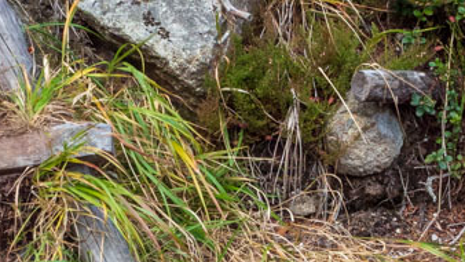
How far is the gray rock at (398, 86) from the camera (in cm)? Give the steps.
Opposite edges: (350, 83), (437, 92)
True span ≈ 27.4 cm
Span in pixels = sqrt((437 - 350)^2 + (92 - 83)^2) = 87 px
Focal length ≈ 1260 px
Depth = focal length * true span / span in pixels = 1260 * 27.4 / 87 = 396.8 cm
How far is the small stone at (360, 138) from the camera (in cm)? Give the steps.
Opposite edges: (325, 138), (404, 138)
True span ≈ 24.7 cm
Span in pixels = 404 - 325 = 79 px
Depth = focal length * true span / span in pixels = 1260 * 24.7 / 79 = 393.9 cm
